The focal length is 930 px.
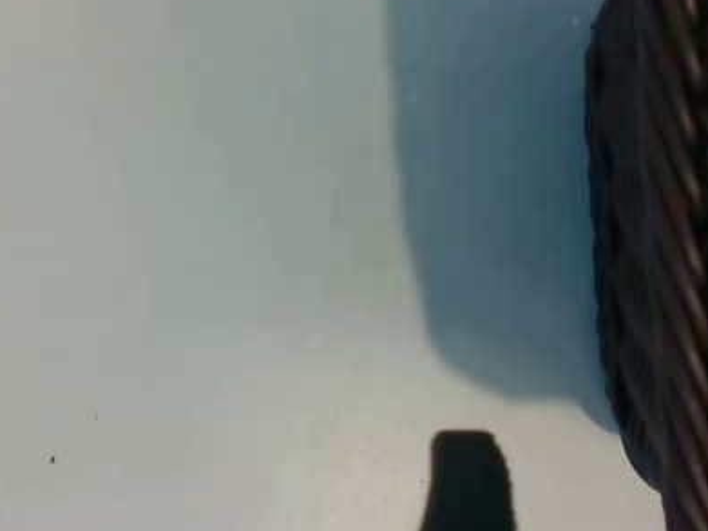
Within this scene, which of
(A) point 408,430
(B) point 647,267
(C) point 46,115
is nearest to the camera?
(B) point 647,267

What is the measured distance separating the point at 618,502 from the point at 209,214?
0.175m

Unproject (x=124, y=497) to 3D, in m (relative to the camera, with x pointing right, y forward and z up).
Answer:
(-0.069, 0.290, -0.069)

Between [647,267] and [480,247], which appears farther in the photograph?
[480,247]

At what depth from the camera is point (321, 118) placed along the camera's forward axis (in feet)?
0.934

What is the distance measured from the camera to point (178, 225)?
27.9 cm

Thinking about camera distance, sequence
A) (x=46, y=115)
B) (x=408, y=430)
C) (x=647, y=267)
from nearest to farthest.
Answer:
(x=647, y=267)
(x=46, y=115)
(x=408, y=430)

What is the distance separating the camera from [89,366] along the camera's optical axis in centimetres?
28.0

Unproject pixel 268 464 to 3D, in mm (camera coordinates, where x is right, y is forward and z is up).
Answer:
(-27, 300, -62)

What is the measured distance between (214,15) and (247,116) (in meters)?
0.031

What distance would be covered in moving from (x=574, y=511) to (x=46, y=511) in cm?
17.4

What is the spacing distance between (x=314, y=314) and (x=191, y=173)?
59 mm

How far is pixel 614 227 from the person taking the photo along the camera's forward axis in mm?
291

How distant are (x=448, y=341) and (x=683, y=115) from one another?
13.1 cm

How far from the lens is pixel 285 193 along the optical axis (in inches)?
11.26

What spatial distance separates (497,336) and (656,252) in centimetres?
11.1

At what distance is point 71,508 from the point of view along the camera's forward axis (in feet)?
0.939

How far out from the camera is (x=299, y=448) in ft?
0.991

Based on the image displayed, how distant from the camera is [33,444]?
0.280m

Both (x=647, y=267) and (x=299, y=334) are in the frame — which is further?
(x=299, y=334)

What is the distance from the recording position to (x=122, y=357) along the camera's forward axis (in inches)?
11.10

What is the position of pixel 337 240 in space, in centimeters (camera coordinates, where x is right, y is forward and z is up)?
(-0.5, 29.3, 0.8)
